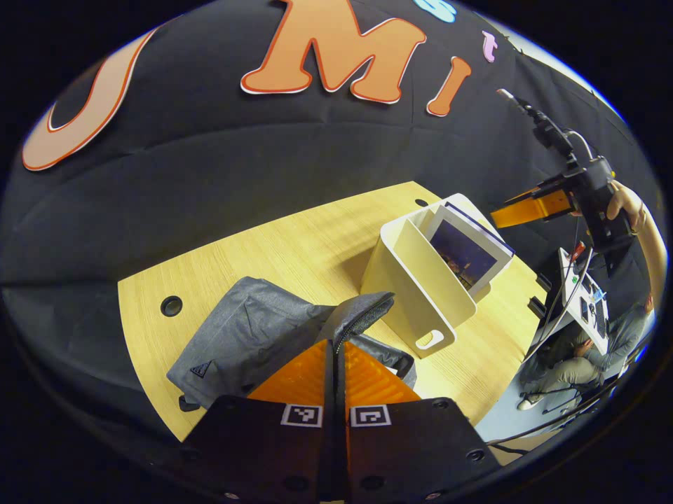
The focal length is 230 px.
Looking at the bookshelf at pixel (415, 294) and the point at (501, 176), the camera sits closer to the bookshelf at pixel (415, 294).
The distance between the lens and the point at (421, 189) is 0.926m.
In this image, the depth of the grey schoolbag at pixel (247, 336) is roughly 0.368m.
Between the book at pixel (467, 250) and the point at (398, 170), the lens is nearest to the book at pixel (467, 250).
